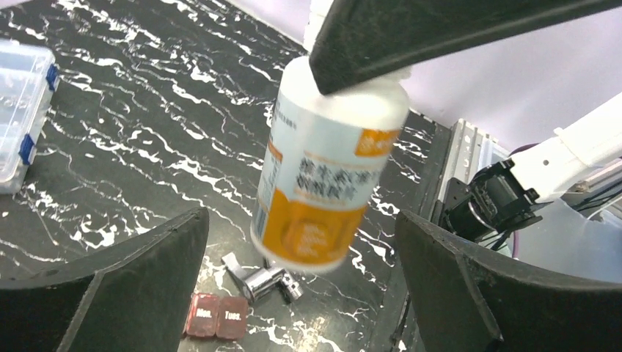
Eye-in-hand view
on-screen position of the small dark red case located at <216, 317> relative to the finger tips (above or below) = below
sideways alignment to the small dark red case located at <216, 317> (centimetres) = 8.7 left
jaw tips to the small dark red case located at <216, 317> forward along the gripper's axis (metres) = 0.013
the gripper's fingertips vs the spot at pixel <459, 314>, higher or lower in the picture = higher
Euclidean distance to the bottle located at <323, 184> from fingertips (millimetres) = 43
